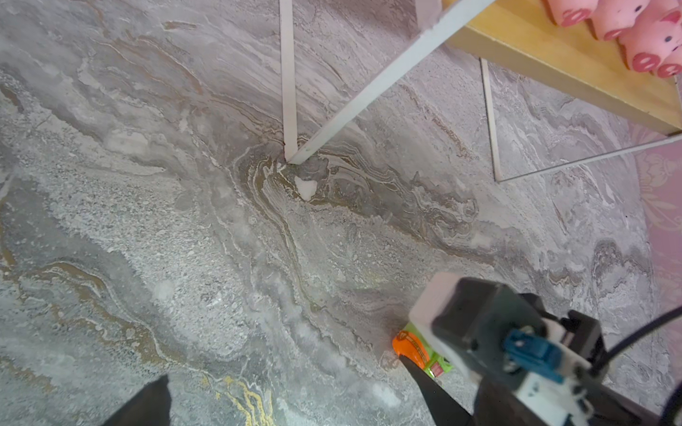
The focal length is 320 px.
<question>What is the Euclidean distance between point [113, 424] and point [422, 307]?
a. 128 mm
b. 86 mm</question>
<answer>a</answer>
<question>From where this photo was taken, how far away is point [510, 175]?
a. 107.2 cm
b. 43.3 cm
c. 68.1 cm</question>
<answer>b</answer>
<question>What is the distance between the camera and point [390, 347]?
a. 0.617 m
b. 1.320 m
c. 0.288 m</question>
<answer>c</answer>
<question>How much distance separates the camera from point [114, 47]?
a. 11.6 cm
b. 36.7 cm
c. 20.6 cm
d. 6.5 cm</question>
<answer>c</answer>
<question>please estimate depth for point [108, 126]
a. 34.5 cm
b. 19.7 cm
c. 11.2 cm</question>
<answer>b</answer>
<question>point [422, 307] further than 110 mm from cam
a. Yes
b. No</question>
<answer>a</answer>
